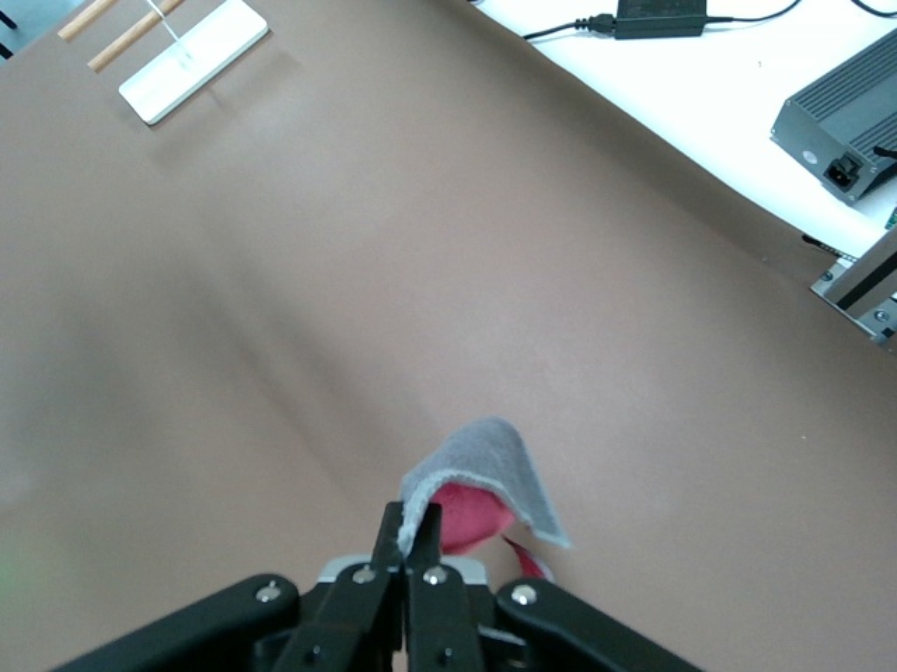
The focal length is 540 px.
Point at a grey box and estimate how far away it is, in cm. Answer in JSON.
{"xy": [847, 105], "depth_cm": 54.6}
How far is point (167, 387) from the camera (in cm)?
65.3
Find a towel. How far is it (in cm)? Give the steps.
Pixel: (484, 478)
Opposite edges: (474, 421), (482, 543)
Size in pixels = sqrt((482 - 474)^2 + (543 - 421)^2) = 122 px
Real size: about 5.7 cm
Distance = focal length * real size / size in pixels = 540 * 5.7 / 122 = 25.2 cm
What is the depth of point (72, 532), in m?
0.611
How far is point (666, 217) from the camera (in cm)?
60.2
